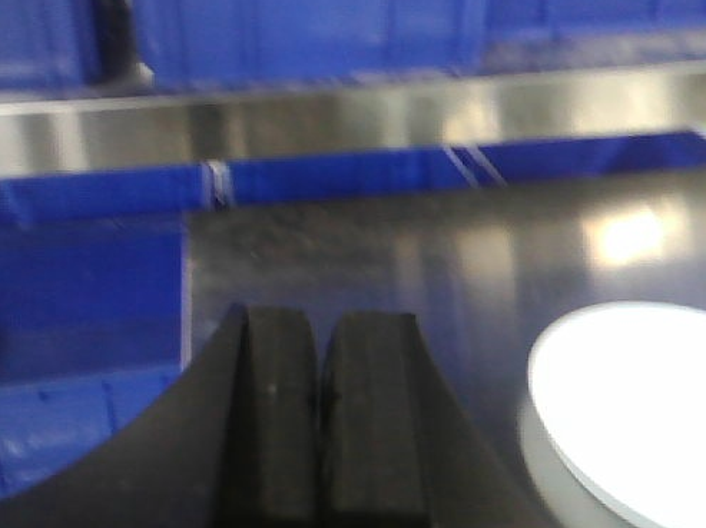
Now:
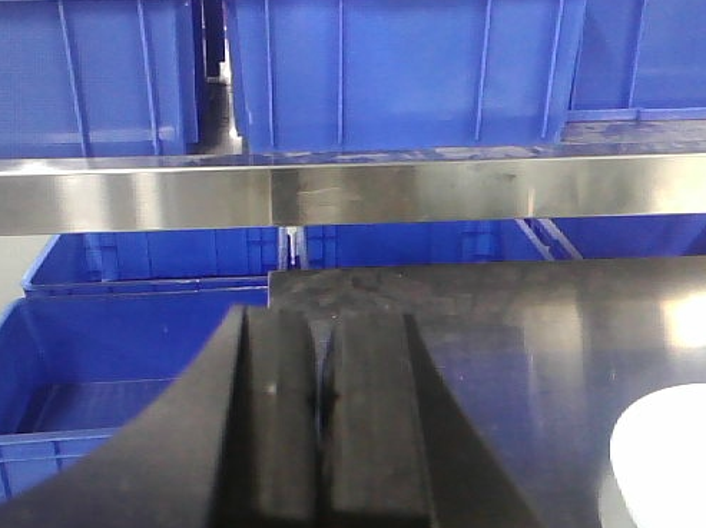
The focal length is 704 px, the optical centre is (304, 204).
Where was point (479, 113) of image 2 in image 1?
[395, 34]
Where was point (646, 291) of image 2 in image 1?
[565, 214]
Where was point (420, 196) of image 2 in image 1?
[339, 126]
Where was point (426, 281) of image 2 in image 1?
[348, 213]
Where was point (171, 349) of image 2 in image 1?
[96, 293]
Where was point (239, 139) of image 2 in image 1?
[145, 68]
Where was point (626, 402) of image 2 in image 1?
[545, 324]
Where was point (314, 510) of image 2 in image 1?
on the gripper
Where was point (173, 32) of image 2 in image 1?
out of view
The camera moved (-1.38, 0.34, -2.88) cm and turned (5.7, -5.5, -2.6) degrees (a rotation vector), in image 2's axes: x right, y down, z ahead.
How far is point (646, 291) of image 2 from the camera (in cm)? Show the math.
In image 1: (565, 214)
Lens distortion: small
Corrected for the turn = (565, 214) rotated by (-5.7, 5.5, 2.6) degrees = (645, 300)
Parallax in y = 300 − 291 = 9 px, too small to triangulate
Estimated depth ≈ 60.6 cm
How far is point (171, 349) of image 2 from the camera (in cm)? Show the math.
In image 1: (96, 293)
Lens distortion: small
Corrected for the turn = (96, 293) rotated by (-5.7, 5.5, 2.6) degrees = (160, 354)
Parallax in x = 160 − 171 = -11 px
Pixels from centre = 160 − 304 = -144 px
Depth = (focal length × move right − pixels from centre × move ahead) ÷ parallax = (704 × (-1.38) − (-144) × (-2.88)) ÷ (-11) = (-971.52 − 414.72) ÷ (-11) = -1386.24 ÷ (-11) = 126.0 cm
